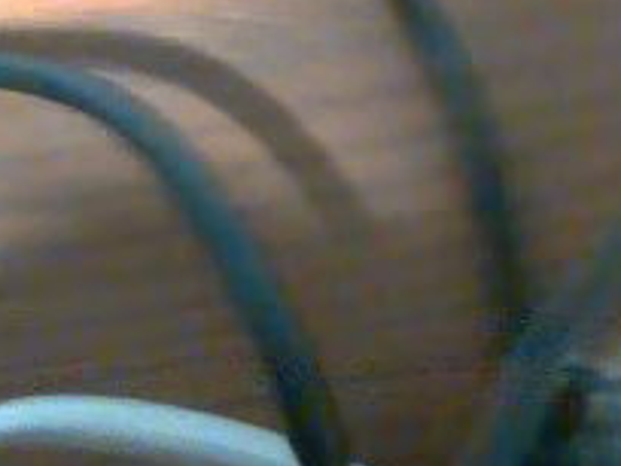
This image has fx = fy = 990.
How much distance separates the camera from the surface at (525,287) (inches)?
4.6 inches
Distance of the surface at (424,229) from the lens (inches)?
4.6 inches
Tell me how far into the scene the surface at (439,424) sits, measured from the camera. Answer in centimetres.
11.3 centimetres
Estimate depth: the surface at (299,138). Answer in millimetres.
120 millimetres
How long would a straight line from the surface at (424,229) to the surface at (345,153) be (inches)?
0.5 inches
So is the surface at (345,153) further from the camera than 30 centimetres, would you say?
no
